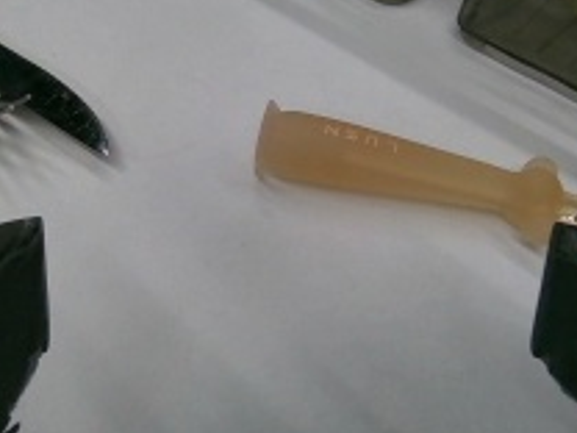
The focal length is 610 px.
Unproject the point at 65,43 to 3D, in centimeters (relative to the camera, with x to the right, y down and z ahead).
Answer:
(-7.7, -6.0, 20.0)

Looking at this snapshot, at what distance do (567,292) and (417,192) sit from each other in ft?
0.251

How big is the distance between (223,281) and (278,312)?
1.6 cm

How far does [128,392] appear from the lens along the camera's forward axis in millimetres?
129

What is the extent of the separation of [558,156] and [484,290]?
5.5 centimetres

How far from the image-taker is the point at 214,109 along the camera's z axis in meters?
0.183

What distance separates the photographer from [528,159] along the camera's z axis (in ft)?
0.587

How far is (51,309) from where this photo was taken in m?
0.140

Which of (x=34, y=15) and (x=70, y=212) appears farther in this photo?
(x=34, y=15)

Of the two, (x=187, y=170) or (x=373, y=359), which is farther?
(x=187, y=170)

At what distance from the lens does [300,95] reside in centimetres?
18.9

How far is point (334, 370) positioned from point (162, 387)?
38 millimetres

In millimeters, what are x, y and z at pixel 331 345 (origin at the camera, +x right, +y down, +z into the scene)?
(9, 29, 139)

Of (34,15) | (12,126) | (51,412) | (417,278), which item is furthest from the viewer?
(34,15)

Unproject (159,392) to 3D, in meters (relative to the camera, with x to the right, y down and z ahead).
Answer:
(-0.028, 0.038, 0.130)

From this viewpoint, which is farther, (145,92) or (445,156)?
(145,92)

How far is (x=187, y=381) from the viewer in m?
0.132

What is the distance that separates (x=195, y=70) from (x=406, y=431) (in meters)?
0.126

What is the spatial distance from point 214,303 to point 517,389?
69mm

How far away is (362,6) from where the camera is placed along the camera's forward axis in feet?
0.718

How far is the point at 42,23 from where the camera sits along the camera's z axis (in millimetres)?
206

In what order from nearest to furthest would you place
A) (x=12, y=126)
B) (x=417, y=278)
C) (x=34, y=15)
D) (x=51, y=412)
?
1. (x=51, y=412)
2. (x=417, y=278)
3. (x=12, y=126)
4. (x=34, y=15)

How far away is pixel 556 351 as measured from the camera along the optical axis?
0.300ft
